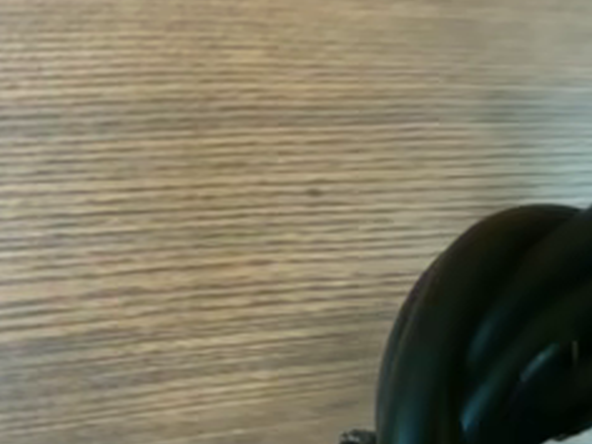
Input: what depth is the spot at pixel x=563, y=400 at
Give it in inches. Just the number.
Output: 4
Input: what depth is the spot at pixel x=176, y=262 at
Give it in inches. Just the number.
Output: 9
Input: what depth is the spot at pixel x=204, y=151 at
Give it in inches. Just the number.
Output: 9
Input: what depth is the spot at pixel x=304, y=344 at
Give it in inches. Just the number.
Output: 9
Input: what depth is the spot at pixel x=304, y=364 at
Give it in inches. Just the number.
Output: 9
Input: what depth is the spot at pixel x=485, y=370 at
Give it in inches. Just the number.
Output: 4
